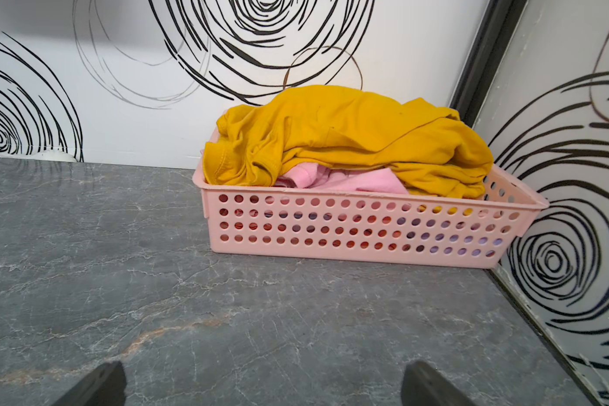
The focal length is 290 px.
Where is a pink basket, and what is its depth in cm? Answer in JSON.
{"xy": [363, 226], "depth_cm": 29.3}
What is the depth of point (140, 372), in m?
0.21
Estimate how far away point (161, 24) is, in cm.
42.3
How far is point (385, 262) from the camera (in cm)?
31.6
